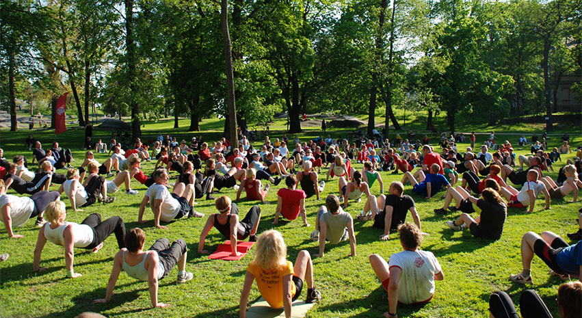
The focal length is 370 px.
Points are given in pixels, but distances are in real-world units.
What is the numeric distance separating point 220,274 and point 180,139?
2764cm

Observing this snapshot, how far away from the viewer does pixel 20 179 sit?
389 inches

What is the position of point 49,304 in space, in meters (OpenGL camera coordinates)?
(-3.35, -2.02, -5.18)

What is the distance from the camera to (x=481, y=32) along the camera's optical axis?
38.7 meters

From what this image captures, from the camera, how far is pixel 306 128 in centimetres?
4303

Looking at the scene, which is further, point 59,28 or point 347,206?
point 59,28

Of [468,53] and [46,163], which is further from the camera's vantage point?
[468,53]

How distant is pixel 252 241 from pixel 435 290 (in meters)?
3.65

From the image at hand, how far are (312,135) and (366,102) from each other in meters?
6.74

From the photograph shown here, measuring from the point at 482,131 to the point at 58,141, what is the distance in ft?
138

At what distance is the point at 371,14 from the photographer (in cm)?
3145

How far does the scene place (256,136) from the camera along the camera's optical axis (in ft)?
115

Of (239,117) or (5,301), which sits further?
(239,117)

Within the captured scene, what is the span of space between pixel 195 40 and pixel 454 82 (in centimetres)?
2492

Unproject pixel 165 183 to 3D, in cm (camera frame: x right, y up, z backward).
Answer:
(-283, -56, -846)

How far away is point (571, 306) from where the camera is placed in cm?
317

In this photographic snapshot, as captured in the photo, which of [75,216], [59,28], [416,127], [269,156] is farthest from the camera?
[416,127]

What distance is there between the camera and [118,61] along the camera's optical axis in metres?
24.8

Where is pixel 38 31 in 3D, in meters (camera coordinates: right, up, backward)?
(-17.00, 8.61, -25.17)

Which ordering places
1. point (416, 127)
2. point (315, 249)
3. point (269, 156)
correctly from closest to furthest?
1. point (315, 249)
2. point (269, 156)
3. point (416, 127)

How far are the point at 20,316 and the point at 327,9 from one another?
3663cm

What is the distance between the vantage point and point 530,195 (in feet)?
31.9

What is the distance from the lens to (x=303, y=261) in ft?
16.4
